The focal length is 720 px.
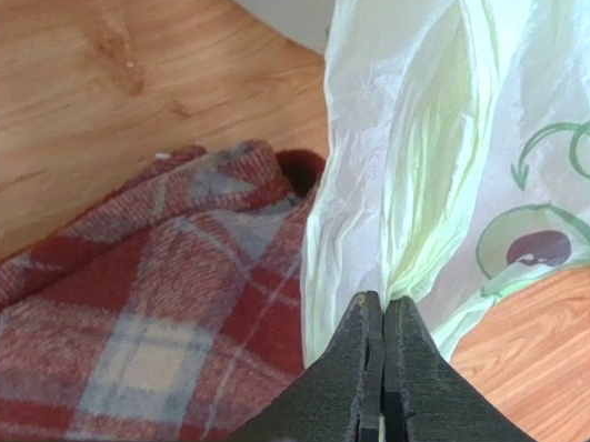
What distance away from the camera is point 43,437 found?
277 millimetres

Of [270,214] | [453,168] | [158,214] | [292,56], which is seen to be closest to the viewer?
[453,168]

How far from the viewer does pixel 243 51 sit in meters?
0.32

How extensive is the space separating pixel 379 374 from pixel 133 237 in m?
0.18

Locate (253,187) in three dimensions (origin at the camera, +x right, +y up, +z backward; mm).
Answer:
(-14, 12, -263)

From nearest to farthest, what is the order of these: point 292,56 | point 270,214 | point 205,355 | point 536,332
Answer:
point 270,214, point 205,355, point 292,56, point 536,332

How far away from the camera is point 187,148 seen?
0.29m

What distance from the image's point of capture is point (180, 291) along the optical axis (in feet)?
0.94

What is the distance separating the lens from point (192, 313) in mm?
293

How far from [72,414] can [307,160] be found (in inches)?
5.09

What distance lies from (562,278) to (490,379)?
0.237ft

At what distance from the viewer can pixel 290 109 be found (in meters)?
0.33

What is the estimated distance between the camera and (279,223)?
0.25 meters

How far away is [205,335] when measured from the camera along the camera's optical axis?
29.8cm

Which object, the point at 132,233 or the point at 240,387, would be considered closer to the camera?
the point at 132,233

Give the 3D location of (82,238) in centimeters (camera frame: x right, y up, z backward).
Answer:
(-7.4, -0.6, -26.5)

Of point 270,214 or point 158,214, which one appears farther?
point 158,214

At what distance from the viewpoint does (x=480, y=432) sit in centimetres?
8.1

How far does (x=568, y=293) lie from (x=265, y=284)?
0.21m

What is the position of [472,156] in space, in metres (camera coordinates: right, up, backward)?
(0.035, 0.013, -0.137)

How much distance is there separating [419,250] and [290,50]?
203mm

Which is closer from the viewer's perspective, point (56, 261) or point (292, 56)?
point (56, 261)
